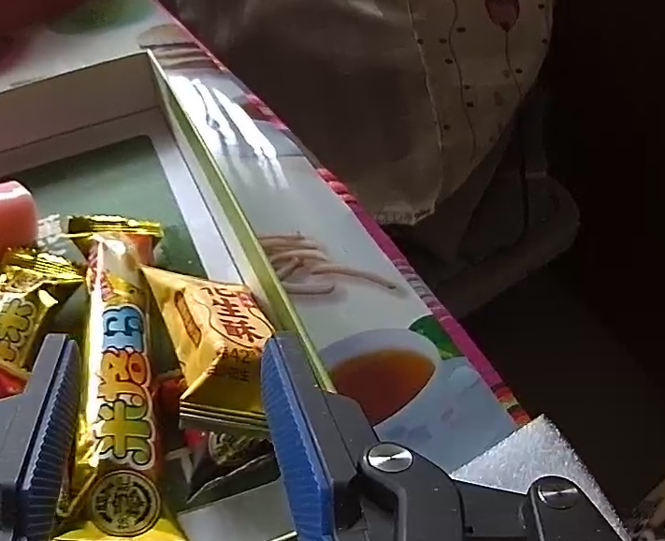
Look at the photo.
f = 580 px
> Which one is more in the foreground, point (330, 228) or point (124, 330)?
Point (124, 330).
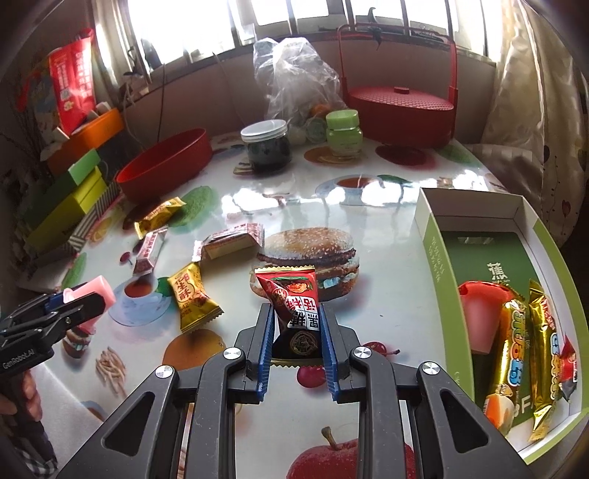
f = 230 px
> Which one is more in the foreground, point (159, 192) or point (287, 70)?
Point (287, 70).
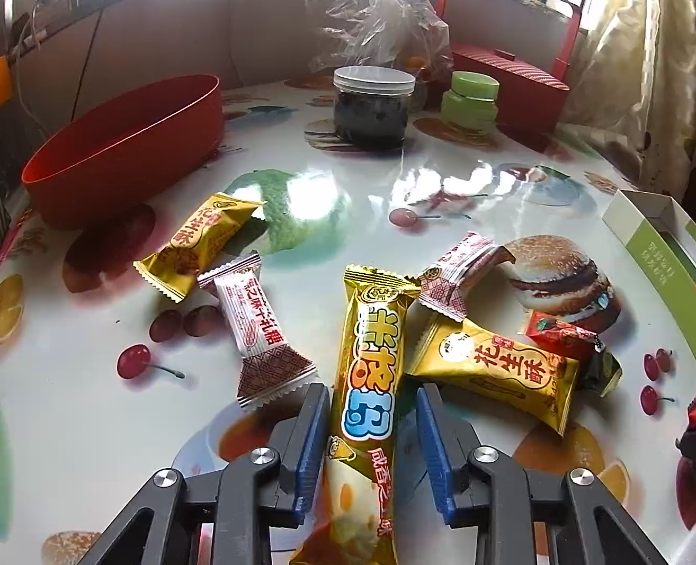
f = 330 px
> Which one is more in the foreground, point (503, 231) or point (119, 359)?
Point (119, 359).
